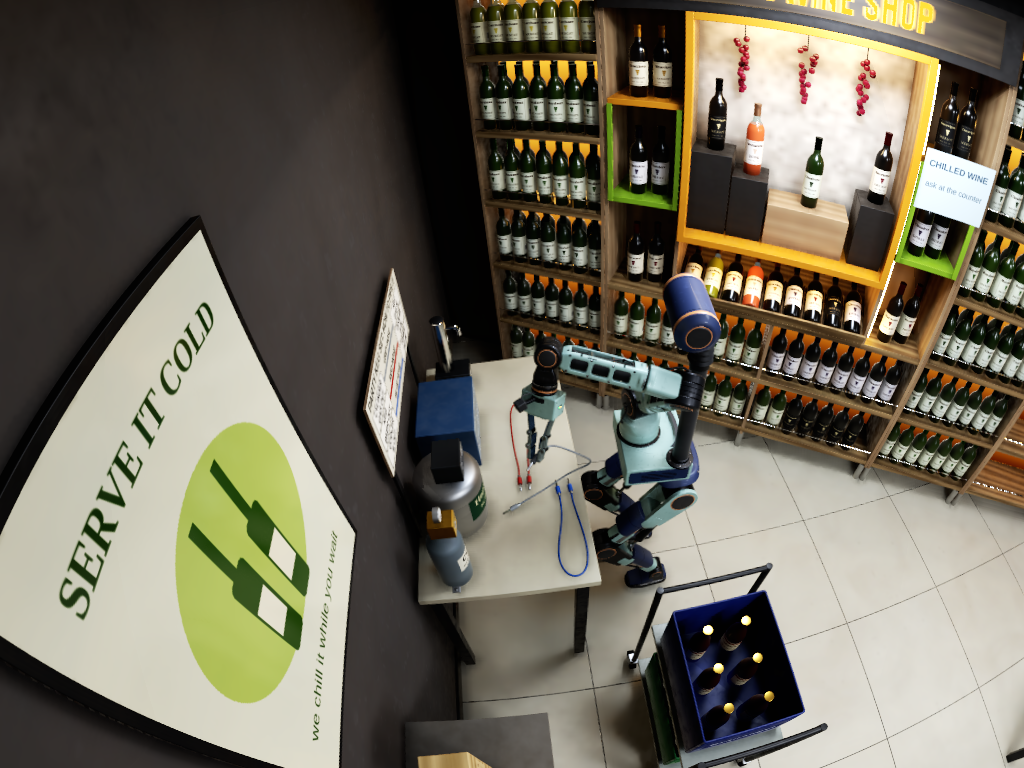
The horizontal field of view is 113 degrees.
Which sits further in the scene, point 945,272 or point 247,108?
point 945,272

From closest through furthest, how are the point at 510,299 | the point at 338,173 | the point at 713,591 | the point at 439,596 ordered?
the point at 338,173 < the point at 439,596 < the point at 713,591 < the point at 510,299

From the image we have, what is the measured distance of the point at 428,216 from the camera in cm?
299.0

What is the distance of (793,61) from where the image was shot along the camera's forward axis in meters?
1.552

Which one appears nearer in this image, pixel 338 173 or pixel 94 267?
pixel 94 267

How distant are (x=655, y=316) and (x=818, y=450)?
3.763ft

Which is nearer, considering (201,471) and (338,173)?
(201,471)

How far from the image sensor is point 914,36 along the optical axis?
105.9 cm

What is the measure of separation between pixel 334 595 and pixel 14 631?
654 millimetres

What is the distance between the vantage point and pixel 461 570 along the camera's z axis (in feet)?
4.641

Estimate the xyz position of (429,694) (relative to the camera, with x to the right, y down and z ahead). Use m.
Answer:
(-0.257, 0.967, 1.404)

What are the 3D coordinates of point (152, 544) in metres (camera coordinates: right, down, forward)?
(-0.342, 0.153, 0.395)

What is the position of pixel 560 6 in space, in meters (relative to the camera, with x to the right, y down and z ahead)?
(0.188, -1.461, 1.635)

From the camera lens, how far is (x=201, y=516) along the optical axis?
1.605 feet

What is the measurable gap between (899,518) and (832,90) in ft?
6.997

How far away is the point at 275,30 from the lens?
0.784 m

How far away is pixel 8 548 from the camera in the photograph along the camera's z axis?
22.4 centimetres

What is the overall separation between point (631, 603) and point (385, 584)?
1.321 meters

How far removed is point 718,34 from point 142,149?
2053mm

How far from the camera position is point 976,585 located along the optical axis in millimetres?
1772

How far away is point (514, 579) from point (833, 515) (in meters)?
1.834

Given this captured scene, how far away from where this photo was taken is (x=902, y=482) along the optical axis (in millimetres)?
2321

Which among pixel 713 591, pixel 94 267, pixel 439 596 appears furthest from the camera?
pixel 713 591
